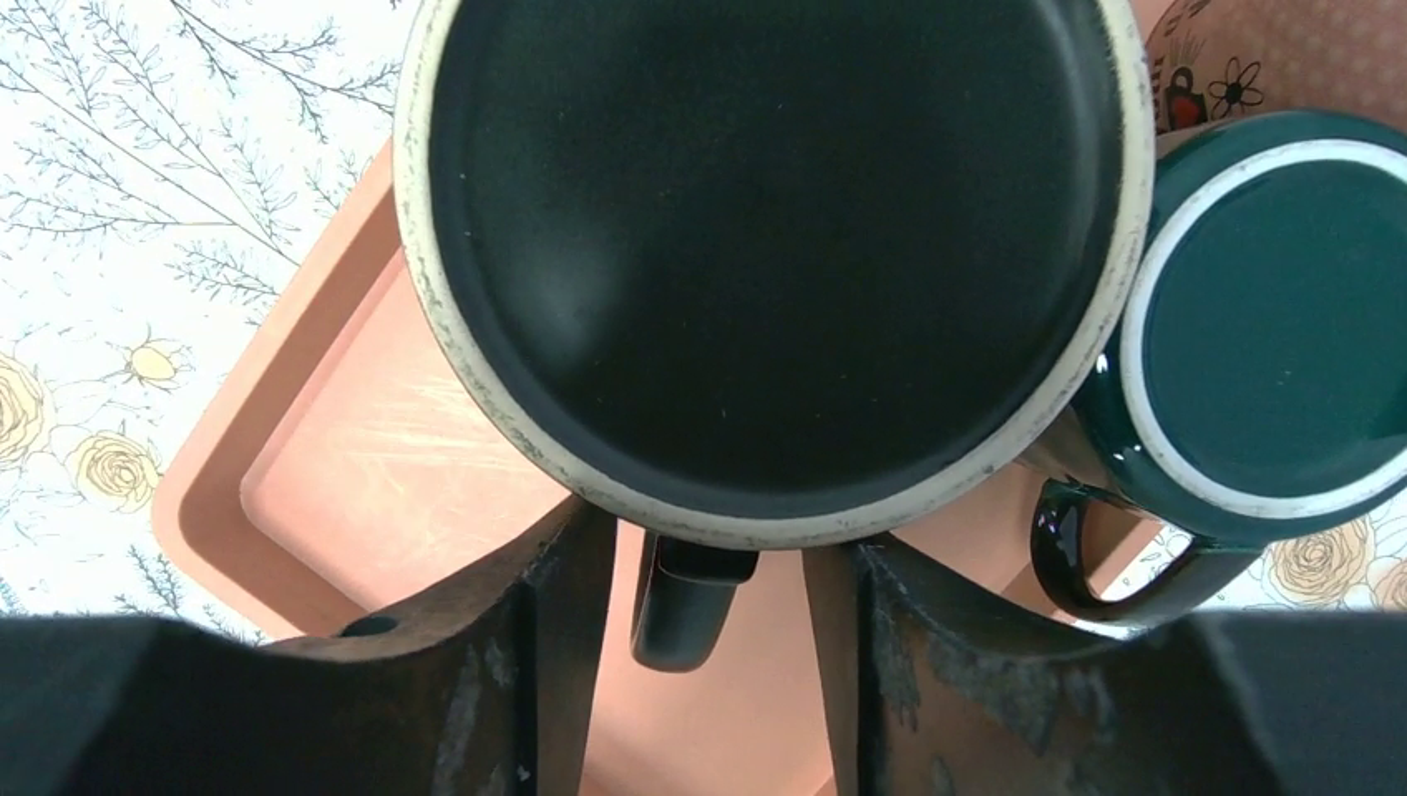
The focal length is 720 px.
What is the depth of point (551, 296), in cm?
9.4
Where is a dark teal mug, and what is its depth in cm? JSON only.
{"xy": [1228, 430], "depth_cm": 13.2}
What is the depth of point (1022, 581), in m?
0.22
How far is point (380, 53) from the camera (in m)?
0.21
